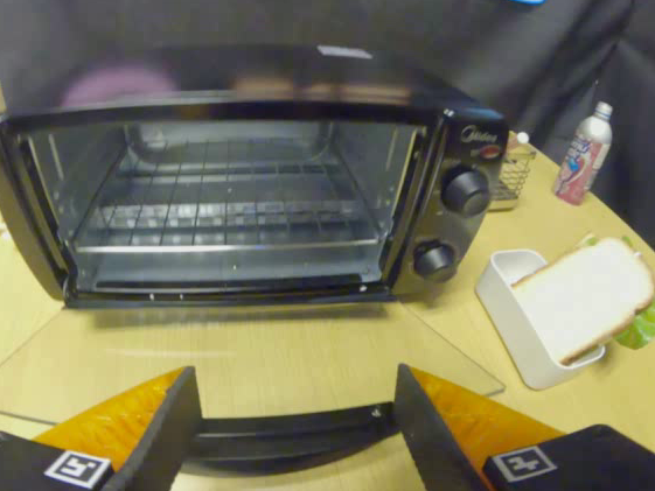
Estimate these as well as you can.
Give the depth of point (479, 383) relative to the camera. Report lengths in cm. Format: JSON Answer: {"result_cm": 26.7}
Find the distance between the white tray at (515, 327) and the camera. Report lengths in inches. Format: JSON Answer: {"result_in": 11.1}
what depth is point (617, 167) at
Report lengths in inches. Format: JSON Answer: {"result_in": 32.3}
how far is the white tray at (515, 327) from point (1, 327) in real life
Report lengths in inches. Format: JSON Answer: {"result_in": 17.1}
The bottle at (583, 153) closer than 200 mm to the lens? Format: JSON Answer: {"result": false}
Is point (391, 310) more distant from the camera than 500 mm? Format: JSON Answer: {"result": false}
